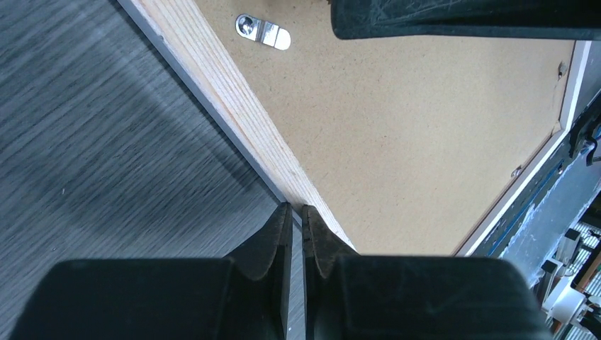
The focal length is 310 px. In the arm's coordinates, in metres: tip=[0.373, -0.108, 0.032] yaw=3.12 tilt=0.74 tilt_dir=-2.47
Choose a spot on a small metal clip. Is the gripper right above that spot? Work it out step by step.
Small metal clip: at (257, 30)
Going straight down, the gripper lands at: (277, 194)
Offset right in the picture ≈ -0.013 m
Offset up in the picture ≈ 0.080 m
Picture right, in the arm's axes = (cos(yaw), sin(yaw)) = (cos(3.12), sin(3.12)) = (-1.000, 0.022)
Picture up, in the arm's axes = (-sin(yaw), cos(yaw)) = (-0.022, -1.000)
Move = offset right · picture right + offset up · picture up = -0.013 · (-1.000, 0.022) + 0.080 · (-0.022, -1.000) = (0.011, -0.080) m
Goal = tip + move = (0.373, -0.108) + (0.011, -0.080) = (0.384, -0.188) m
Length of the move = √(0.011² + (-0.080)²) = 0.081 m
Lined up (within 0.02 m)? 0.081 ≥ 0.02, so no
